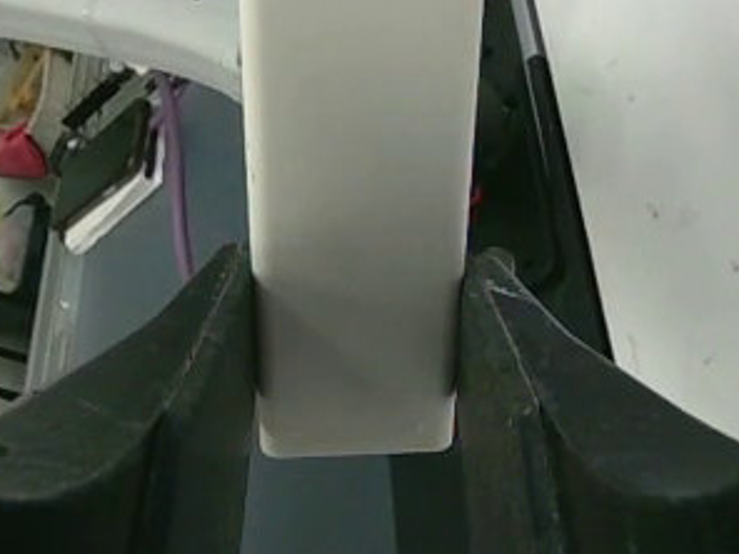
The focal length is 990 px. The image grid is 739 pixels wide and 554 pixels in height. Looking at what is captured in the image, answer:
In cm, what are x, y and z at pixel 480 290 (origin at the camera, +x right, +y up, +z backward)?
(1.4, -0.2, -12.7)

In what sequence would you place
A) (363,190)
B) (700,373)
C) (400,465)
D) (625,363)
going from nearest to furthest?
1. (363,190)
2. (700,373)
3. (625,363)
4. (400,465)

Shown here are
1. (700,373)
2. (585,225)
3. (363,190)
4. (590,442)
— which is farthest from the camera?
(585,225)

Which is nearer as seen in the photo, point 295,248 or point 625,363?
point 295,248

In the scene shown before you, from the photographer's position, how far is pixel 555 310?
463mm

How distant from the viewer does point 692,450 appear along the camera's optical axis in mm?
78

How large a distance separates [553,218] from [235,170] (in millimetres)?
328

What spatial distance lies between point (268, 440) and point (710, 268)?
0.980ft

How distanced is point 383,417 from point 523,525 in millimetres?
61

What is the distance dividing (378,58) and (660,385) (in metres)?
0.322

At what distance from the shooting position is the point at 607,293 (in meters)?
0.443

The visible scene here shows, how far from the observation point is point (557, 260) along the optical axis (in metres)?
0.465

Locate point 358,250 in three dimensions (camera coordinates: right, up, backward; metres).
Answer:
(-0.001, 0.004, -0.133)

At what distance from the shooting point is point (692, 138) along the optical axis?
0.433 metres

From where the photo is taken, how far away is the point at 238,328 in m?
0.124

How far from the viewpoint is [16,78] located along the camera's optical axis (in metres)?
2.762

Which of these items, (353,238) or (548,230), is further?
(548,230)

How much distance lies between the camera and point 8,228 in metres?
2.330

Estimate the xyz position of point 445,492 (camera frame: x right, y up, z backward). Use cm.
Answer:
(3.6, -10.0, -47.5)

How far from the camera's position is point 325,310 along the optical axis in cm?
13.9

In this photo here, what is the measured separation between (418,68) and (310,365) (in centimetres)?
4.8

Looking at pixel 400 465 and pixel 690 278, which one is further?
pixel 400 465

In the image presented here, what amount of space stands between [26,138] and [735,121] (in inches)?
93.58
